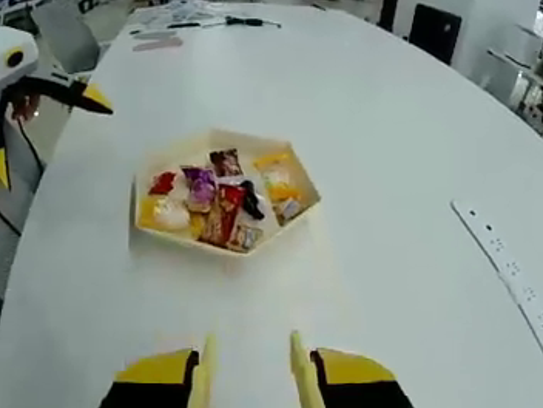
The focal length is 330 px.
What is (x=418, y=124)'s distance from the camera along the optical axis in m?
0.601

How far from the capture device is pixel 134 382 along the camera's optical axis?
76mm

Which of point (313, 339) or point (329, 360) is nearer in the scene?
point (329, 360)

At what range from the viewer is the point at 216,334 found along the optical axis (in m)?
0.263

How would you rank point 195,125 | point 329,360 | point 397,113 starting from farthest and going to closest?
point 397,113 > point 195,125 > point 329,360

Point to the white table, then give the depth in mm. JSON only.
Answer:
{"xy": [418, 210], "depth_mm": 407}

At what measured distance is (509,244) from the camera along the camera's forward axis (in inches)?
14.70

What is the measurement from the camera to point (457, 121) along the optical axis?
650mm

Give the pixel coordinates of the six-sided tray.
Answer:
(286,220)

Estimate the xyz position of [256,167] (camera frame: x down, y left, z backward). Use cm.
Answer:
(-4.5, 1.8, -40.2)

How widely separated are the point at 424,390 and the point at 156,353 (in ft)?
0.782

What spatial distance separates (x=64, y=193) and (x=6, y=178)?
4.46 inches

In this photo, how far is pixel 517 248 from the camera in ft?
1.217

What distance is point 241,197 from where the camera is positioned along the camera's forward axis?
0.347 meters

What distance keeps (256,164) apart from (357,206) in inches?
5.36

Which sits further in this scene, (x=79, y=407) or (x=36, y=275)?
(x=36, y=275)

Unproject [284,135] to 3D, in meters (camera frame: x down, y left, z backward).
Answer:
(-0.108, -0.021, -0.507)

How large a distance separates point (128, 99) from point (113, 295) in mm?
433

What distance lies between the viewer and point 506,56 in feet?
6.096
